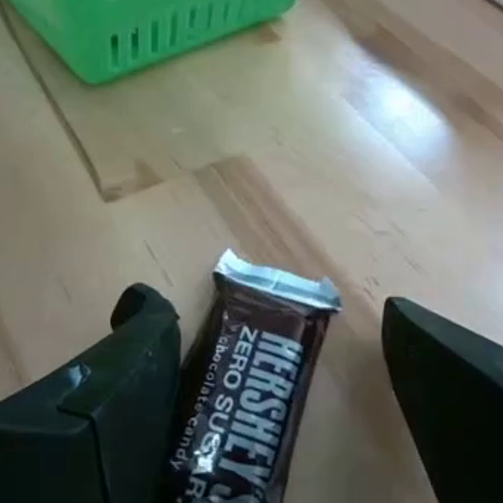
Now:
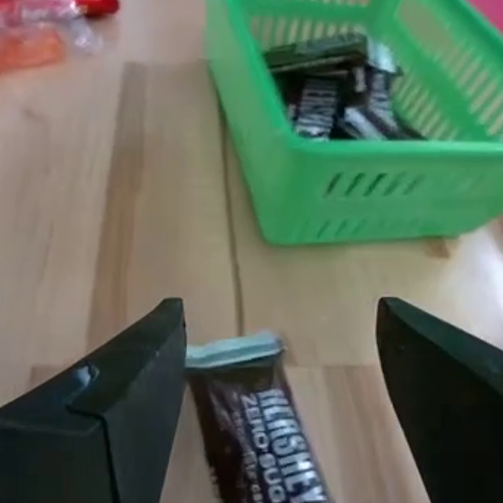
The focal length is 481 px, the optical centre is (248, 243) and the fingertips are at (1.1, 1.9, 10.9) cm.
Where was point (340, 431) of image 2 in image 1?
[231, 223]
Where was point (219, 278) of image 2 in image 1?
[54, 144]
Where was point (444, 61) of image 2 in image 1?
out of view
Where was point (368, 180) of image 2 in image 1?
out of view
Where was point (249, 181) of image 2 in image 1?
[33, 24]
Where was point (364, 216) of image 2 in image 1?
[171, 11]
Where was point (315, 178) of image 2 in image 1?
out of view
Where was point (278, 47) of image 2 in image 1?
out of view
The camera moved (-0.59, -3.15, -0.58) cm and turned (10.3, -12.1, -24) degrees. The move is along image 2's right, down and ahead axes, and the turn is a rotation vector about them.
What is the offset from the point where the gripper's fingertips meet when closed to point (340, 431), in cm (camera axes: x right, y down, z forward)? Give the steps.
Match in image 1: (231, 223)
Lens distortion: small
Corrected for the turn = (231, 223) rotated by (-10.3, 12.1, 24) degrees = (323, 324)
Shift in y = 324 − 431 = -107 px
Pixels from centre = 324 − 243 = 81 px
Depth = (focal length × move down − pixels from centre × move ahead) / shift = (481 × (-3.15) − 81 × (-0.58)) / (-107) = (-1515.15 − (-46.98)) / (-107) = -1468.17 / (-107) = 13.7 cm
Right of the camera = (x − centre x) × depth / focal length = (340 − 248) × 13.7 / 481 = 2.6 cm
Down from the camera = (y − centre y) × depth / focal length = (431 − 243) × 13.7 / 481 = 5.4 cm
From the fingertips = (right, down, depth) − fingertips = (2.6, 5.4, 13.7) − (1.1, 1.9, 10.9) = (1.5, 3.5, 2.8) cm
Between the fingers? no
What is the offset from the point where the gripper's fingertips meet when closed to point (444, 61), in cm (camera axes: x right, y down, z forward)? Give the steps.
Match in image 1: out of view, so can't triangulate
Depth by eye ≈ 21.1 cm
Right of the camera ≈ 8.7 cm
Down from the camera ≈ -8.1 cm
From the fingertips = (right, down, depth) − fingertips = (8.7, -8.1, 21.1) − (1.1, 1.9, 10.9) = (7.6, -10.0, 10.2) cm
Between the fingers? no
